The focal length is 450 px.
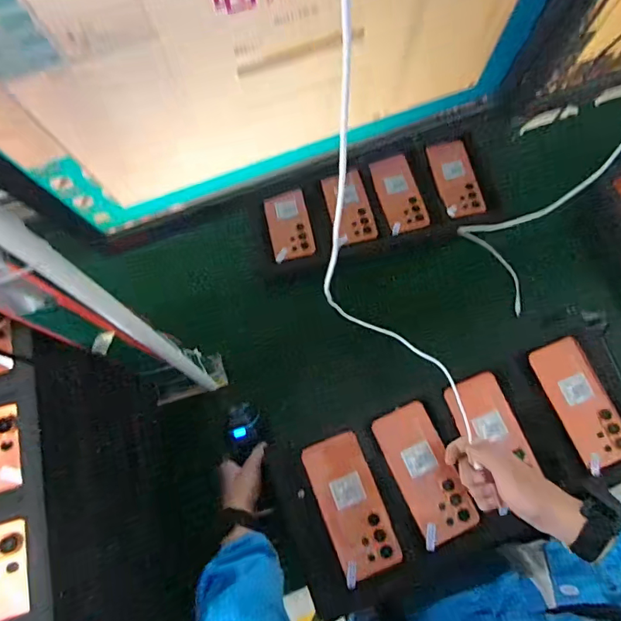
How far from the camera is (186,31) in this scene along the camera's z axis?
8.54 inches

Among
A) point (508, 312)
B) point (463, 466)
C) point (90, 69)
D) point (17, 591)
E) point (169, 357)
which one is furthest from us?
point (508, 312)

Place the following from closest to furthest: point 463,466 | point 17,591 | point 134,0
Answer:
1. point 134,0
2. point 17,591
3. point 463,466

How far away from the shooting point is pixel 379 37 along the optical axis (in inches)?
10.33

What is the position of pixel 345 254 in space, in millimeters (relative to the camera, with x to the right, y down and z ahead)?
(69, -106, 866)

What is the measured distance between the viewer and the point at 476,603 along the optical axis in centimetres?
50.4

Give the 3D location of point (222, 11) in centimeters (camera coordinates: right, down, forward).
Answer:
(-4.0, -13.8, 21.2)

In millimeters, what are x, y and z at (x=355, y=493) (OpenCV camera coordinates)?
(60, 240, 590)

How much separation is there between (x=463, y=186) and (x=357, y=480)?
594mm

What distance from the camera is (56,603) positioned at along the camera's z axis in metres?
0.40

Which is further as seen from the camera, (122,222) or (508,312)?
(508,312)

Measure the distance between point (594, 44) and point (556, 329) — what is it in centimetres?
51.9

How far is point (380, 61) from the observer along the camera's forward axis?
283 mm

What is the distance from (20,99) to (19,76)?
0.01 metres

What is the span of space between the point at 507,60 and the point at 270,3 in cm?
20.9

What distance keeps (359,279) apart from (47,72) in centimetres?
68.8

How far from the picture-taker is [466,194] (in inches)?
34.06

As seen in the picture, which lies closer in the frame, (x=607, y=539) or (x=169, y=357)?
(x=607, y=539)

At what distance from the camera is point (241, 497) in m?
0.61

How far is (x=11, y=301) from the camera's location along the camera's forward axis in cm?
37.6

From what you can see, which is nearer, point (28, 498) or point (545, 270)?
point (28, 498)

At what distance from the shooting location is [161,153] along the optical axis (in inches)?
11.67

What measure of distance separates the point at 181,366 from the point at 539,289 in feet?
2.05
